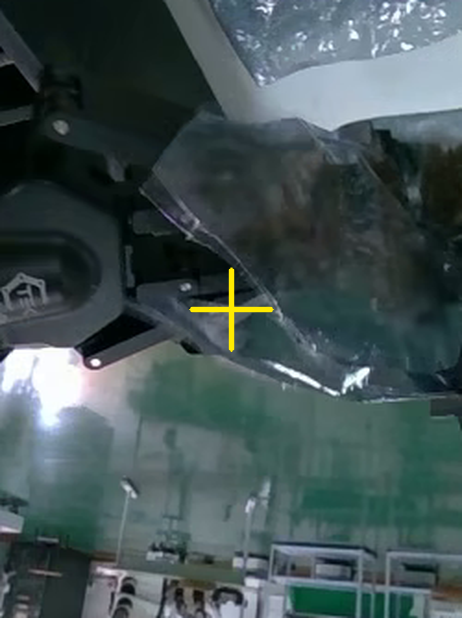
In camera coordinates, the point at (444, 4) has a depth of 19.5 inches.
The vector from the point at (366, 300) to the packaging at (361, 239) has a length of 0.6 inches.
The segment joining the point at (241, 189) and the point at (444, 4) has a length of 14.6 inches.
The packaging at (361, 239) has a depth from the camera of 7.2 inches.
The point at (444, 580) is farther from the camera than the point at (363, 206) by 220.8 inches.
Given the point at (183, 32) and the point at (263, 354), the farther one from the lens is the point at (183, 32).
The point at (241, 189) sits 7.4 inches from the camera.
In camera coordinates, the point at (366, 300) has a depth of 7.1 inches.
